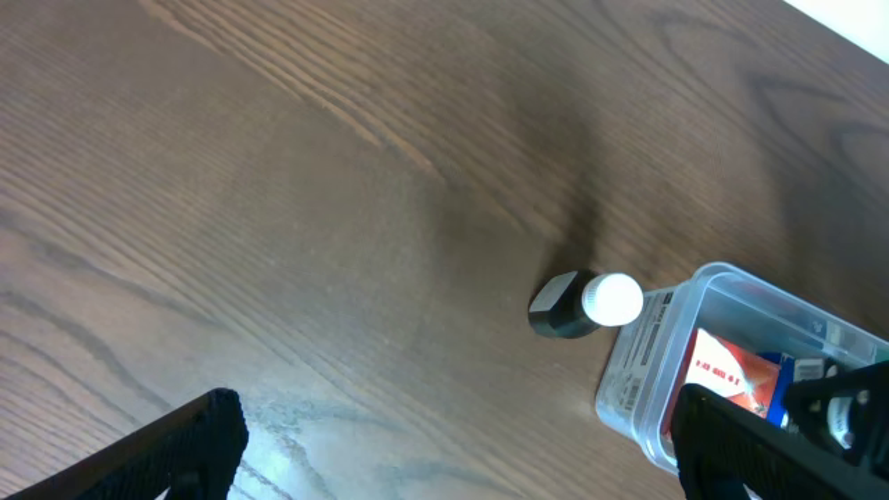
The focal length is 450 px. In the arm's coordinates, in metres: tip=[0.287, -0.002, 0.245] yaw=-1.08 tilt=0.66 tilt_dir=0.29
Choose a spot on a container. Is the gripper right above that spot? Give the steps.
Container: at (727, 303)
Going straight down, the gripper lands at: (395, 355)
Error right in the picture: about 0.229 m
Error up in the picture: about 0.040 m
Picture right, in the arm's axes = (cos(yaw), sin(yaw)) = (cos(-1.08), sin(-1.08)) = (0.471, -0.882)
Picture up, in the arm's axes = (-sin(yaw), cos(yaw)) = (0.882, 0.471)
Move = error right * picture right + error up * picture up = 0.229 * (0.471, -0.882) + 0.040 * (0.882, 0.471) = (0.143, -0.183) m
New position = tip + move = (0.287, -0.002) + (0.143, -0.183) = (0.430, -0.185) m
Length of the move = sqrt(0.143^2 + (-0.183)^2) = 0.232 m
Lined up (within 0.02 m)? 0.232 >= 0.02, so no
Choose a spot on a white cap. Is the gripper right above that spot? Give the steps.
White cap: at (613, 292)
Going straight down, the gripper lands at: (395, 355)
Error right in the picture: about 0.117 m
Error up in the picture: about 0.041 m
Picture right, in the arm's axes = (cos(yaw), sin(yaw)) = (cos(-1.08), sin(-1.08)) = (0.471, -0.882)
Picture up, in the arm's axes = (-sin(yaw), cos(yaw)) = (0.882, 0.471)
Move = error right * picture right + error up * picture up = 0.117 * (0.471, -0.882) + 0.041 * (0.882, 0.471) = (0.091, -0.084) m
New position = tip + move = (0.287, -0.002) + (0.091, -0.084) = (0.378, -0.086) m
Length of the move = sqrt(0.091^2 + (-0.084)^2) = 0.124 m
Lined up (within 0.02 m)? 0.124 >= 0.02, so no
